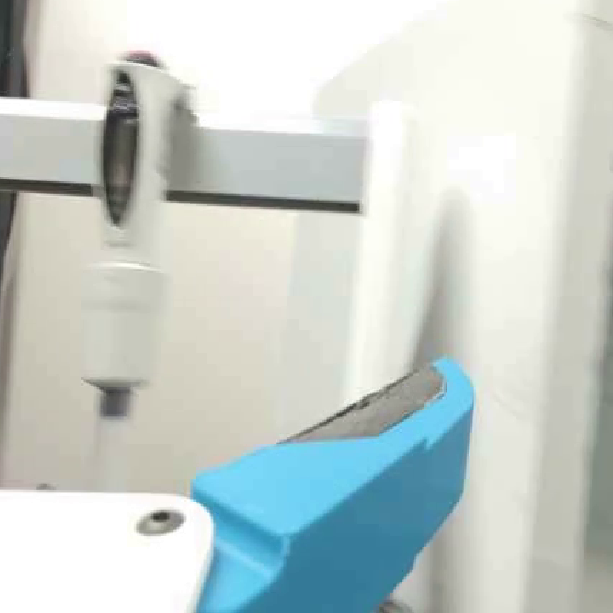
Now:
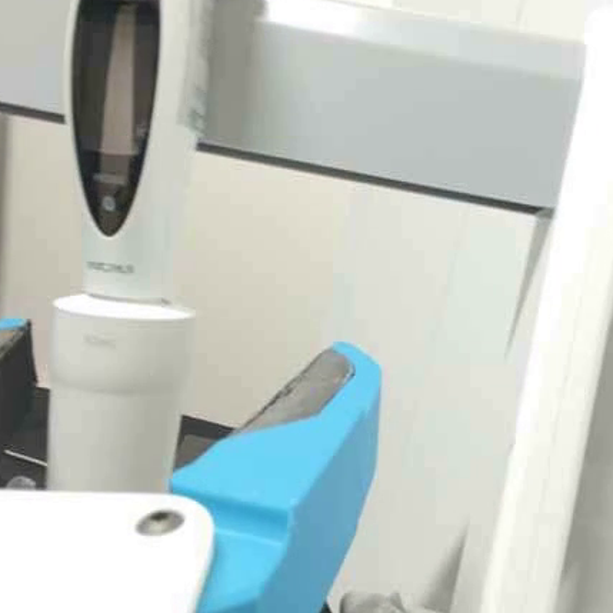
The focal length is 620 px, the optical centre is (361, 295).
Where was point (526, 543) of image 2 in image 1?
[366, 384]
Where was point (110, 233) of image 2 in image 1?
[119, 226]
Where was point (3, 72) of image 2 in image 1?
[54, 167]
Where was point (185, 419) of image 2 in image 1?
hidden
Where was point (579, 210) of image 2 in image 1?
[376, 200]
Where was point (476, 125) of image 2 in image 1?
[317, 165]
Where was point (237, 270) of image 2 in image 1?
[221, 386]
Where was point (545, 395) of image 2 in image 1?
[368, 299]
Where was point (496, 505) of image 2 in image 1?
[349, 368]
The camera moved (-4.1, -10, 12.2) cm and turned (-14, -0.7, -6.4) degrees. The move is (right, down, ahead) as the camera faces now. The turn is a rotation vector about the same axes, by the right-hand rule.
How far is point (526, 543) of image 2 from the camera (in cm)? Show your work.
In image 1: (366, 384)
Lens distortion: small
With the camera's turn undone = (366, 384) rotated by (14, 0.7, 6.4) degrees = (372, 232)
Disparity in y = 232 - 543 = -311 px
Pixels from centre = 232 - 295 = -63 px
Depth = (focal length * move down - pixels from centre * move ahead) / disparity = (620 * (-10) - (-63) * 12.2) / (-311) = (-6200 - (-768.6)) / (-311) = -5431.4 / (-311) = 17.5 cm
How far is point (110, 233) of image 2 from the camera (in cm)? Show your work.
In image 1: (119, 226)
Lens distortion: small
With the camera's turn undone = (119, 226) rotated by (14, 0.7, 6.4) degrees = (131, 37)
Disparity in y = 37 - 233 = -196 px
Pixels from centre = 37 - 295 = -258 px
Depth = (focal length * move down - pixels from centre * move ahead) / disparity = (620 * (-10) - (-258) * 12.2) / (-196) = (-6200 - (-3147.6)) / (-196) = -3052.4 / (-196) = 15.6 cm
